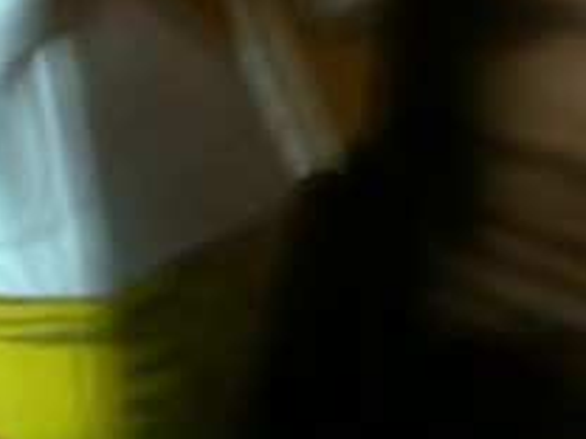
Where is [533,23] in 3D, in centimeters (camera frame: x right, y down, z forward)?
(1.7, -1.4, 6.5)

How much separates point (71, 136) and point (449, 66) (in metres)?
0.038

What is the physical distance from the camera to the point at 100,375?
5.2cm

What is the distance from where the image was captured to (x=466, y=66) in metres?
0.071

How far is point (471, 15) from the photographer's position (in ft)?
0.224

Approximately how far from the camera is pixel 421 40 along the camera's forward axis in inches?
2.88

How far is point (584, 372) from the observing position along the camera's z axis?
0.077 m

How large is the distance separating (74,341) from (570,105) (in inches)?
1.49

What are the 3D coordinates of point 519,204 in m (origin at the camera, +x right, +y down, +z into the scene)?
(0.017, -0.001, 0.074)

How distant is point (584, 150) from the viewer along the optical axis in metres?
0.067

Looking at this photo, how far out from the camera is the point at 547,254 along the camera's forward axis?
0.074m

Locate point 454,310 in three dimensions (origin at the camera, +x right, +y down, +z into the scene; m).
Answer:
(0.014, 0.008, 0.085)

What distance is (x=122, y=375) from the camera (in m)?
0.052

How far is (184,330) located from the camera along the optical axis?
0.053 meters
